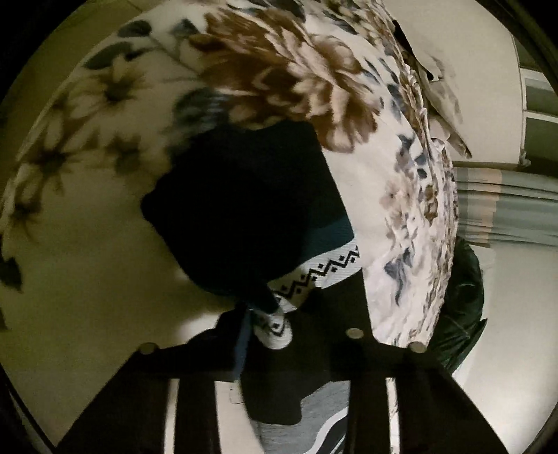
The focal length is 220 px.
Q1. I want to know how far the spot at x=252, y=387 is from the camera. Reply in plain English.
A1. Relative to the camera, the spot at x=252, y=387 sits at a depth of 8.5 centimeters.

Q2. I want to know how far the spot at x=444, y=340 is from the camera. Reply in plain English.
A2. Relative to the camera, the spot at x=444, y=340 sits at a depth of 75.9 centimeters.

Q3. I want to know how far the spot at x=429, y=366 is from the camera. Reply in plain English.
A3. Relative to the camera, the spot at x=429, y=366 sits at a depth of 4.9 centimeters.

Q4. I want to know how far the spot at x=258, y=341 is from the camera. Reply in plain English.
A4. Relative to the camera, the spot at x=258, y=341 sits at a depth of 9.4 centimeters.

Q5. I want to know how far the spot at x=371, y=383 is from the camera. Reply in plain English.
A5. Relative to the camera, the spot at x=371, y=383 sits at a depth of 4.8 centimeters.

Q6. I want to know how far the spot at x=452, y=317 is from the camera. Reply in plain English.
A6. Relative to the camera, the spot at x=452, y=317 sits at a depth of 78.2 centimeters.

